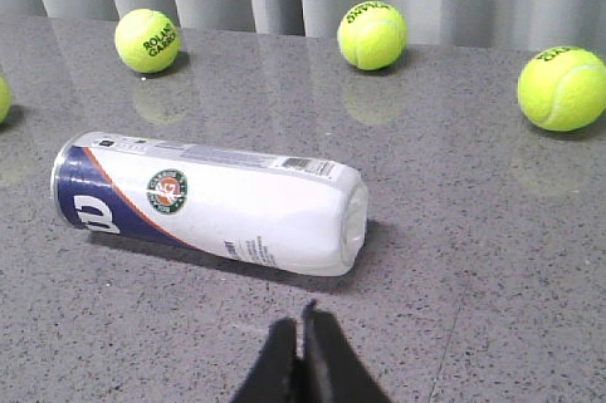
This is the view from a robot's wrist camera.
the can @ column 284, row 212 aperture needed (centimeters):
7
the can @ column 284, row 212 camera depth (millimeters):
360
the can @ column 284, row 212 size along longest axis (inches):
8
